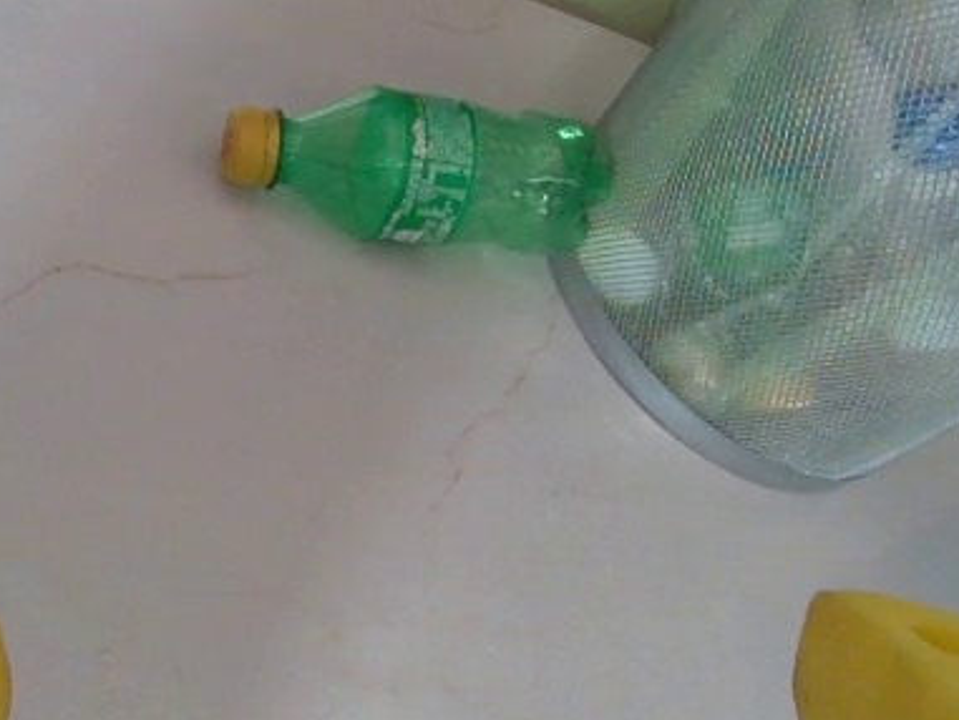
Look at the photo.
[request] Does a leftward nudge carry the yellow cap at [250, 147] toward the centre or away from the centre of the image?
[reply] away from the centre
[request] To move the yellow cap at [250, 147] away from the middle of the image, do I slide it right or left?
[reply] left
